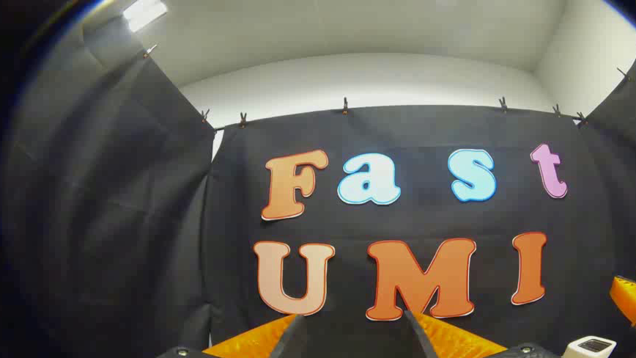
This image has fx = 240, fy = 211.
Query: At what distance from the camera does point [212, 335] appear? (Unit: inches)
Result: 24.1 in
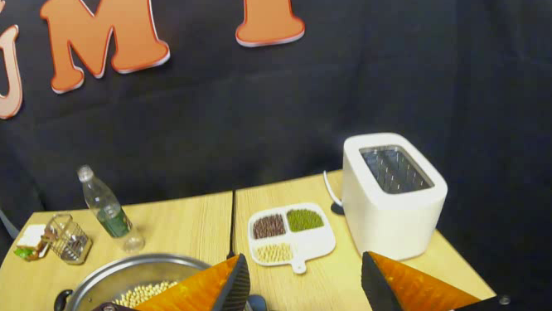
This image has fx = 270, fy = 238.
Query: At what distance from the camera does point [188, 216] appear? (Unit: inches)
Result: 21.9 in
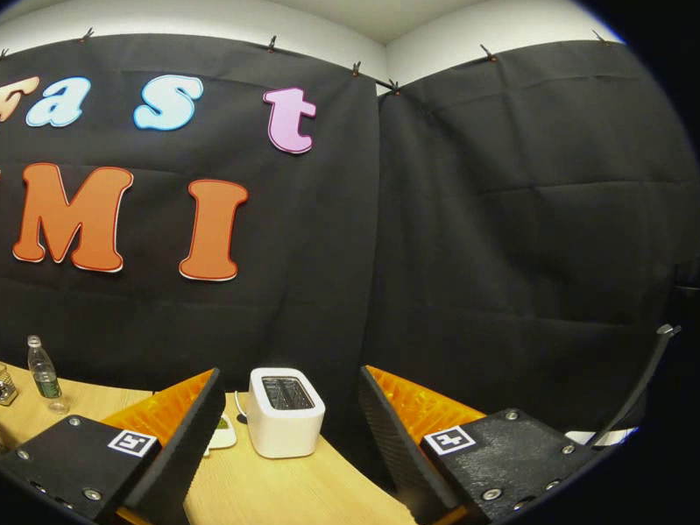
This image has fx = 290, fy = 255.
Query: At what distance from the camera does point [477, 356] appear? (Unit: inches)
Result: 27.2 in
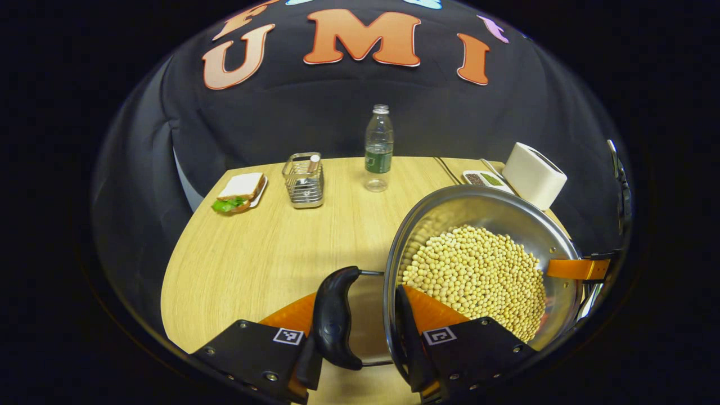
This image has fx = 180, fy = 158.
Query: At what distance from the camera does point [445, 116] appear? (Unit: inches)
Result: 15.8 in
